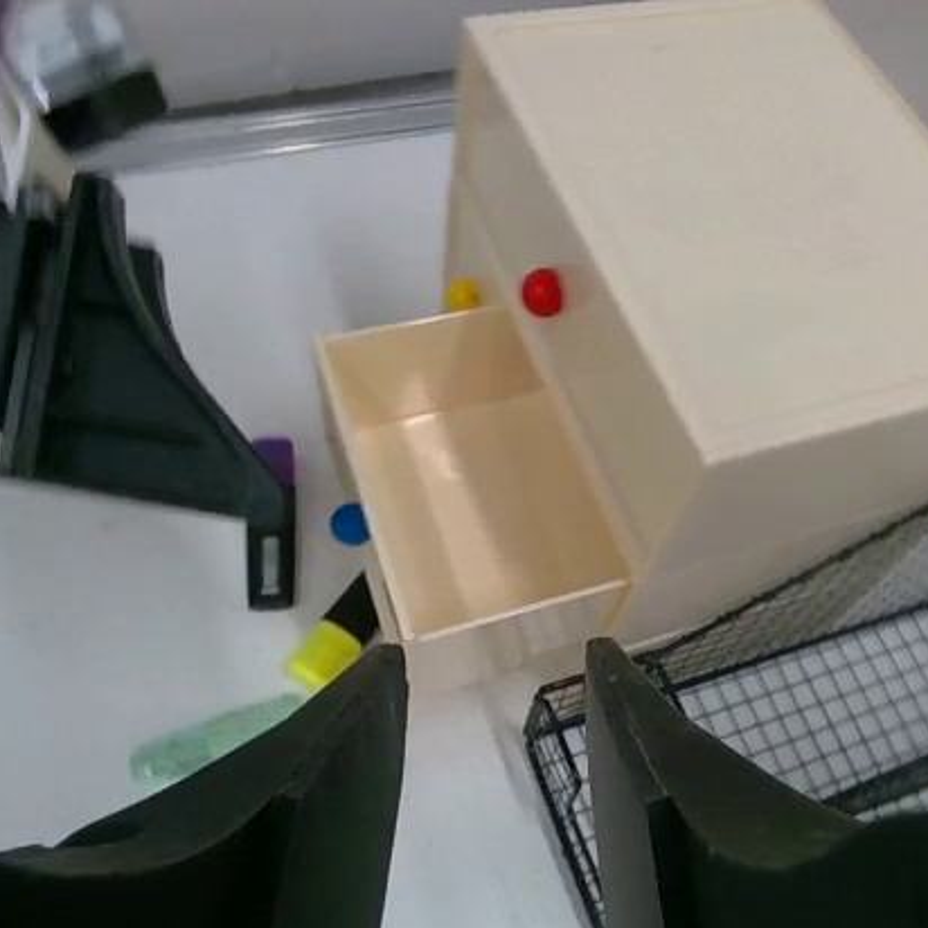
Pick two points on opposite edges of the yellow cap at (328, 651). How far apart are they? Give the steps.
Physical span ≈ 3.5 cm
Opposite edges: (300, 684), (346, 632)
Span in the image = √((346 - 300)² + (684 - 632)²) = 69 px
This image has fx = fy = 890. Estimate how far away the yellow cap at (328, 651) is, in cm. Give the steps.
Distance = focal length · physical span / span in the image = 890 · 3.5 / 69 = 45.1 cm
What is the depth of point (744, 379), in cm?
28.6
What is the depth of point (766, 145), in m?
0.35
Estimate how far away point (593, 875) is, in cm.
40.7
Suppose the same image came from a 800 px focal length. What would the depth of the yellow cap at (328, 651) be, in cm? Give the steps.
Distance = focal length · physical span / span in the image = 800 · 3.5 / 69 = 40.6 cm
